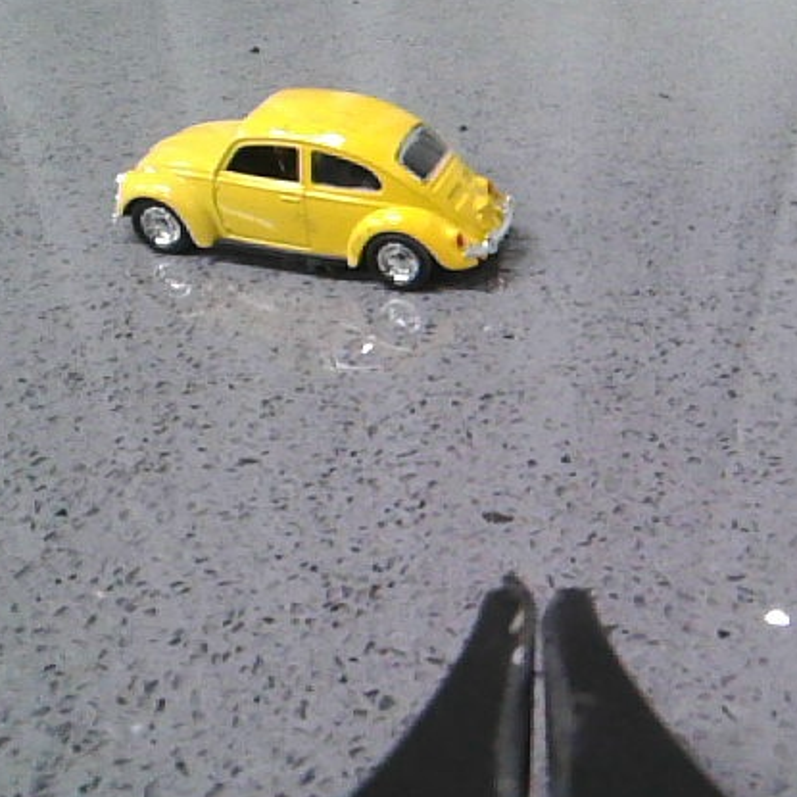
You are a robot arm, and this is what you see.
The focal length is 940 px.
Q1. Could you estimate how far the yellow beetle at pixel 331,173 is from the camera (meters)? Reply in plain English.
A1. Relative to the camera, the yellow beetle at pixel 331,173 sits at a depth of 0.248 meters.

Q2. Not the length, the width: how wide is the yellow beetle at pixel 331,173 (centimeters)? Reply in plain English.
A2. The breadth of the yellow beetle at pixel 331,173 is about 4.6 centimeters.

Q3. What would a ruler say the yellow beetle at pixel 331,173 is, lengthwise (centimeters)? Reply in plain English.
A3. Based on the photo, the length of the yellow beetle at pixel 331,173 is estimated at 10.3 centimeters.

